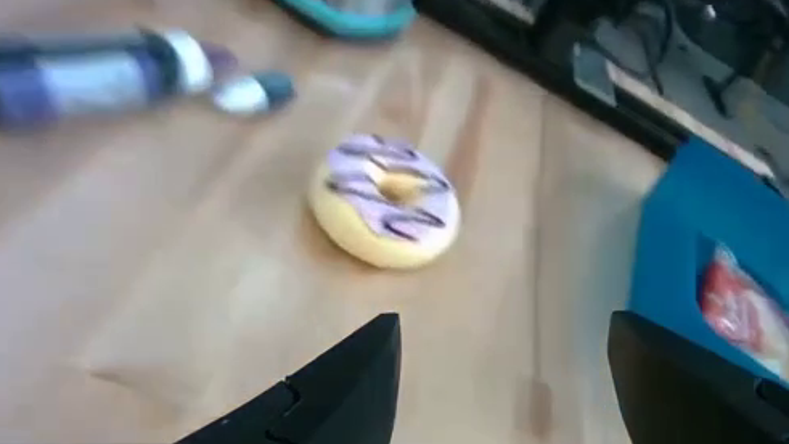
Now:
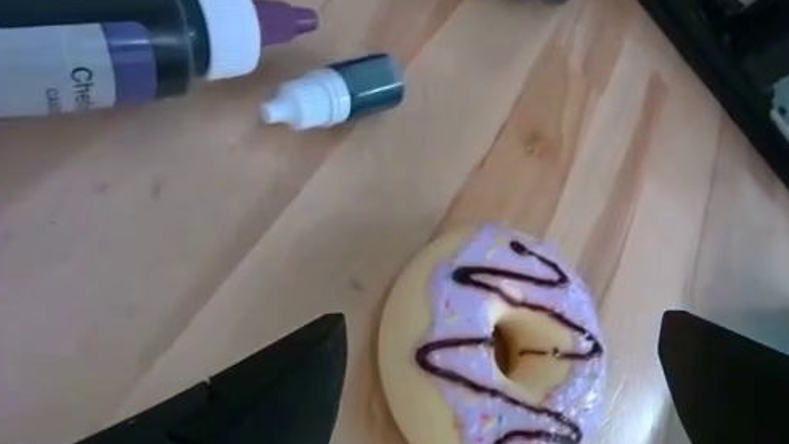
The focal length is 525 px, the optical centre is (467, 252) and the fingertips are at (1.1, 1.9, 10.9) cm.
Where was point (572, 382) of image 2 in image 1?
[431, 200]
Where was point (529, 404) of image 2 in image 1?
[404, 208]
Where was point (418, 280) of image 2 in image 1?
[322, 160]
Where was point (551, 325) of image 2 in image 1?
[412, 178]
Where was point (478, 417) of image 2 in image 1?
[369, 209]
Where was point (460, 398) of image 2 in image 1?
[358, 201]
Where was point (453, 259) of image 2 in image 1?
[340, 146]
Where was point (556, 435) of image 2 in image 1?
[424, 220]
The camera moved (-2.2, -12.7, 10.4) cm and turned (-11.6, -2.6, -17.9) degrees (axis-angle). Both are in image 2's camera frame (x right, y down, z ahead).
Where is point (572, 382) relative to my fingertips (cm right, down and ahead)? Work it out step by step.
In image 1: (431, 200)
Lens distortion: small
With the camera's turn undone = (431, 200) rotated by (11.6, 2.6, 17.9) degrees = (489, 86)
Shift in y = 86 - 382 = -296 px
Pixels from centre = 86 - 252 = -166 px
Depth = (focal length · move down - pixels from centre · move ahead) / shift = (525 · (-12.7) - (-166) · 10.4) / (-296) = (-6667.5 - (-1726.4)) / (-296) = -4941.1 / (-296) = 16.7 cm
Right of the camera = (x - centre x) · depth / focal length = (572 - 467) · 16.7 / 525 = 3.3 cm
Down from the camera = (y - centre y) · depth / focal length = (382 - 252) · 16.7 / 525 = 4.1 cm
Offset = (right, down, depth) - fingertips = (3.3, 4.1, 16.7) - (1.1, 1.9, 10.9) = (2.2, 2.2, 5.8) cm
Would the fingertips close on that exact spot? no
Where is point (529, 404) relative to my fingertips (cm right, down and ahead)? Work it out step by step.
In image 1: (404, 208)
Lens distortion: small
With the camera's turn undone = (404, 208) rotated by (11.6, 2.6, 17.9) degrees = (460, 85)
Shift in y = 85 - 404 = -319 px
Pixels from centre = 85 - 252 = -167 px
Depth = (focal length · move down - pixels from centre · move ahead) / shift = (525 · (-12.7) - (-167) · 10.4) / (-319) = (-6667.5 - (-1736.8)) / (-319) = -4930.7 / (-319) = 15.5 cm
Right of the camera = (x - centre x) · depth / focal length = (529 - 467) · 15.5 / 525 = 1.8 cm
Down from the camera = (y - centre y) · depth / focal length = (404 - 252) · 15.5 / 525 = 4.5 cm
Offset = (right, down, depth) - fingertips = (1.8, 4.5, 15.5) - (1.1, 1.9, 10.9) = (0.7, 2.6, 4.6) cm
Would the fingertips close on that exact spot? no
